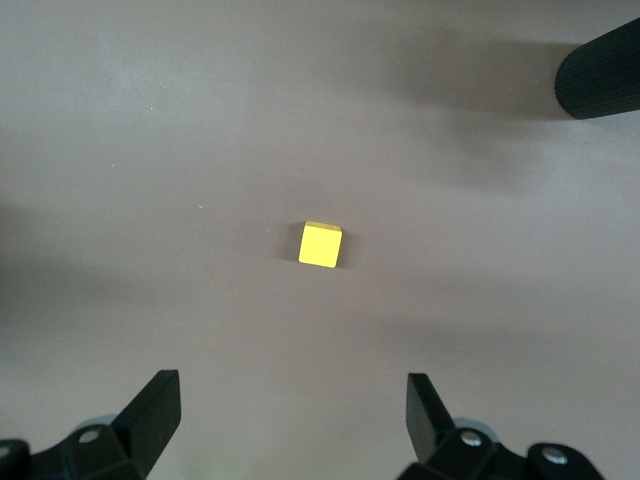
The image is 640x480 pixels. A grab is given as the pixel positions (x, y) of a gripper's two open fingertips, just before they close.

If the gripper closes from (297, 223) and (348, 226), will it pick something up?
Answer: Yes

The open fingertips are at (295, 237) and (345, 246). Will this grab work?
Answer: Yes

